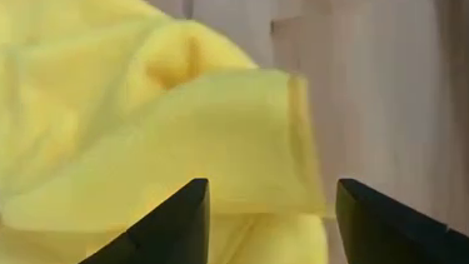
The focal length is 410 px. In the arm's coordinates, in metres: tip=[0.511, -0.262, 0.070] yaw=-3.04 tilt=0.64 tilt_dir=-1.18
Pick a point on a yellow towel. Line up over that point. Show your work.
Yellow towel: at (123, 104)
Spot straight below the gripper: (294, 203)
Gap right in the image ≈ -0.063 m
Gap up in the image ≈ 0.038 m
Image right, in the arm's axes = (cos(yaw), sin(yaw)) = (cos(-3.04), sin(-3.04)) = (-0.995, -0.101)
Image up, in the arm's axes = (-sin(yaw), cos(yaw)) = (0.101, -0.995)
Move = gap right × image right + gap up × image up = -0.063 × (-0.995, -0.101) + 0.038 × (0.101, -0.995) = (0.067, -0.031) m
Target = tip + move = (0.511, -0.262) + (0.067, -0.031) = (0.578, -0.293) m
Distance to move = √(0.067² + (-0.031)²) = 0.074 m
Already lined up (within 0.02 m)? 0.074 ≥ 0.02, so no
